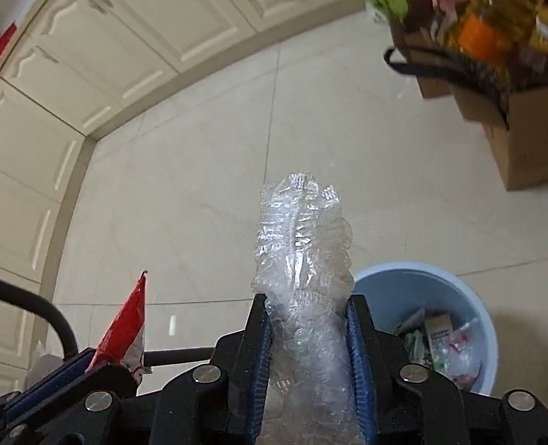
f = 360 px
The scene depth at the spot at pixel [475, 87] is 46.5 cm.
Comparing the spot at pixel [287, 136] with the spot at pixel [405, 195], the object at greater depth is the spot at pixel [287, 136].
Measured from the camera, the closer of the spot at pixel [361, 251] and the spot at pixel [490, 106] is the spot at pixel [490, 106].
Depth-wise, of the spot at pixel [489, 150] and the spot at pixel [131, 143], the nearer is the spot at pixel [489, 150].
Straight-line distance, the spot at pixel [490, 106] to the spot at pixel [475, 87]: 4.0 cm.
